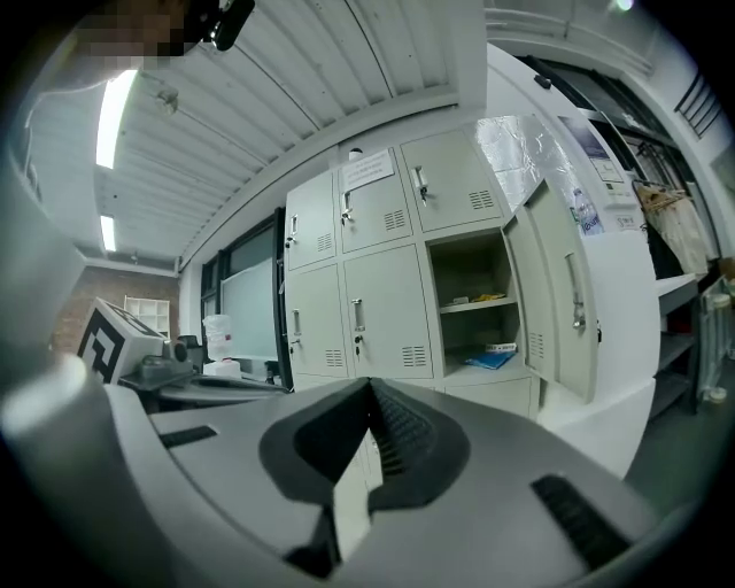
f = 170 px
what depth is the surface at [392, 365] at
0.528 metres

what depth is the surface at [315, 247] at
0.690 metres

what depth is the surface at [261, 265] at
2.105 metres

what depth is the surface at [408, 165] at
0.559 metres

what depth is the surface at [257, 292] at
2.087 metres

